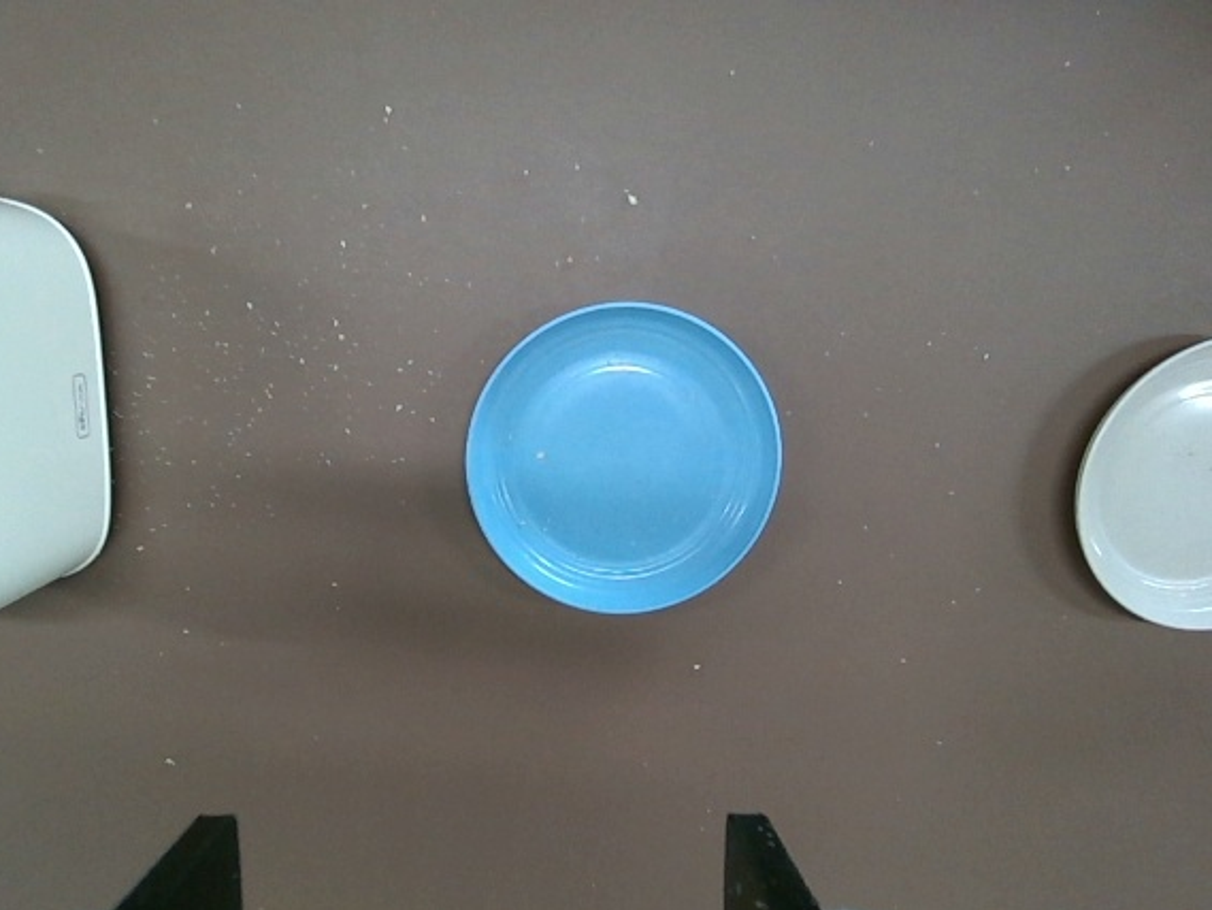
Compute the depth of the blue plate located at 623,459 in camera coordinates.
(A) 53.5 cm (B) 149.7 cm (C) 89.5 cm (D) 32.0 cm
(A) 53.5 cm

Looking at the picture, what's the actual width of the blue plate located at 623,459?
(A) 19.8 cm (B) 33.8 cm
(A) 19.8 cm

